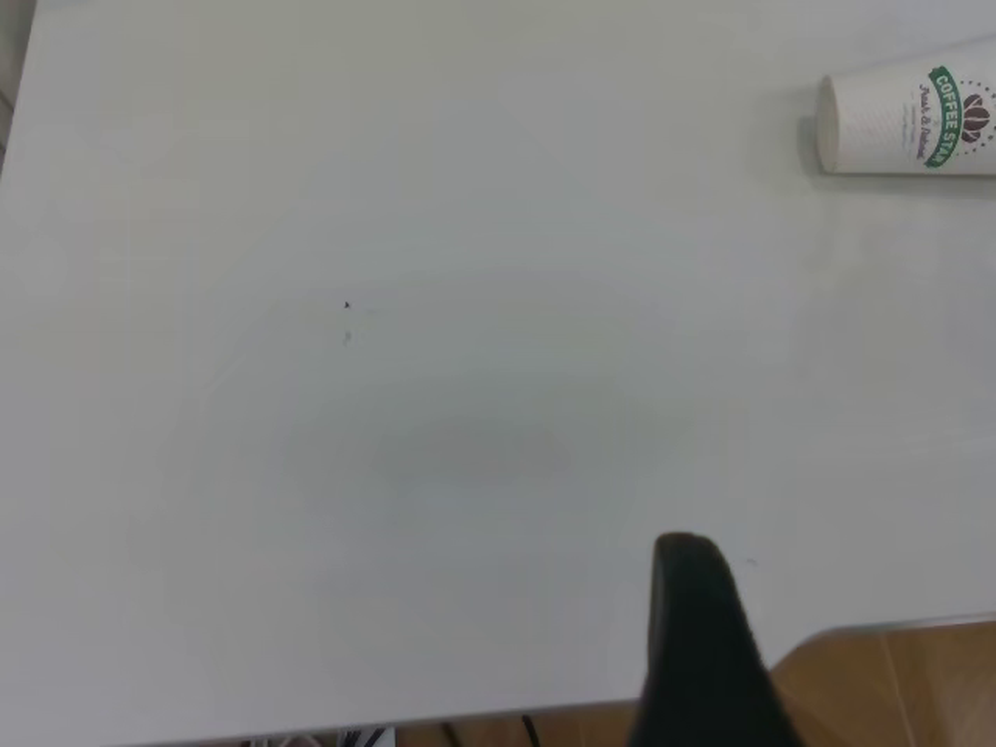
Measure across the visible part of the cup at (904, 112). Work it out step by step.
Real size ≈ 6.4 cm
Opposite edges: (904, 63), (904, 175)
Size in pixels = 175 - 63 = 112 px
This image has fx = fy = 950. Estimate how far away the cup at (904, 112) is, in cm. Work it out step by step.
Depth = focal length × real size / size in pixels = 950 × 6.4 / 112 = 54.3 cm
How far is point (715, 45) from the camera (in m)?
0.636
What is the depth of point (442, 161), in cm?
59.6
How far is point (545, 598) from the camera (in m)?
0.474
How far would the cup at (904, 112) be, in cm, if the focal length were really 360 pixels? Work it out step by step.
Depth = focal length × real size / size in pixels = 360 × 6.4 / 112 = 20.6 cm
